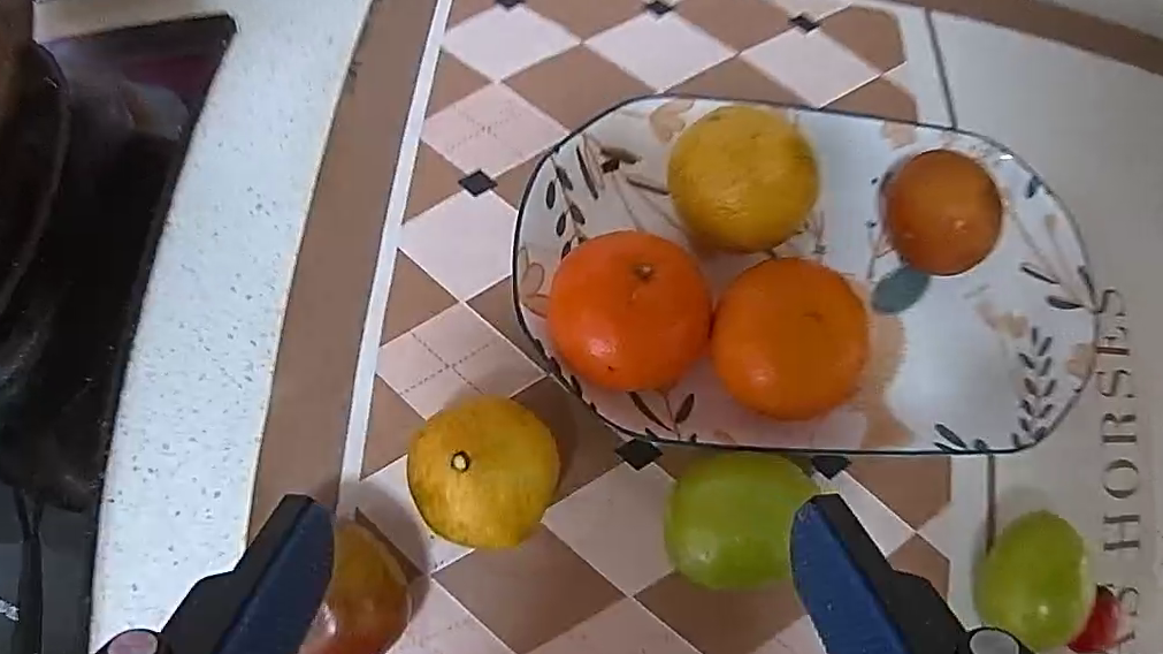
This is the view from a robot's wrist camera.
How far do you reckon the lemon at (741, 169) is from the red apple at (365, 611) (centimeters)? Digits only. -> 21.4
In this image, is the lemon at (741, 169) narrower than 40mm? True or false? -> False.
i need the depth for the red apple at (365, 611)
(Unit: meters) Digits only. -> 0.230
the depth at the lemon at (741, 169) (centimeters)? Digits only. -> 25.7
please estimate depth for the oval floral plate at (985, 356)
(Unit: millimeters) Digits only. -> 284
